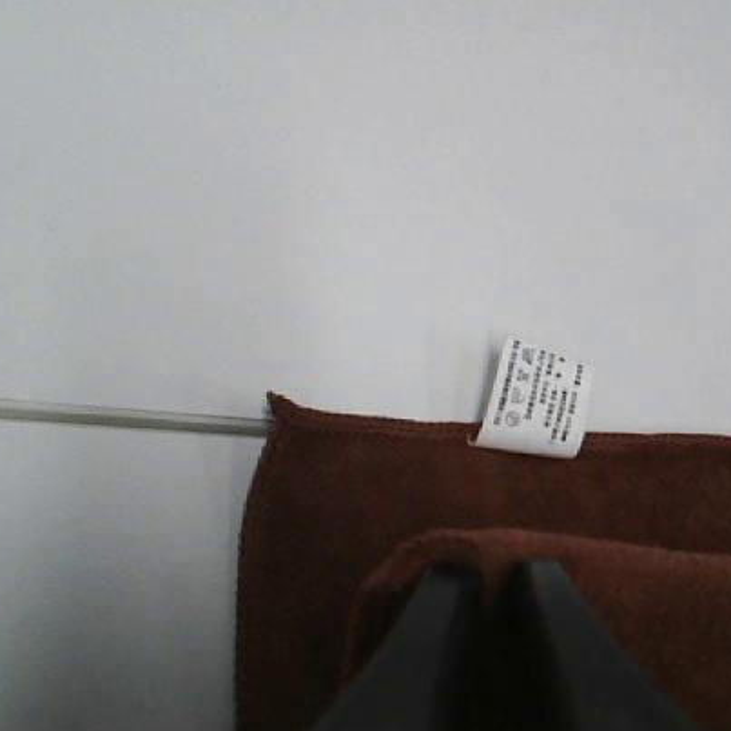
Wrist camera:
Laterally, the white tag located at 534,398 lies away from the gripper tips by 0.013 metres right.
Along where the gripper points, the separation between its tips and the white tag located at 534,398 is 0.108 metres.
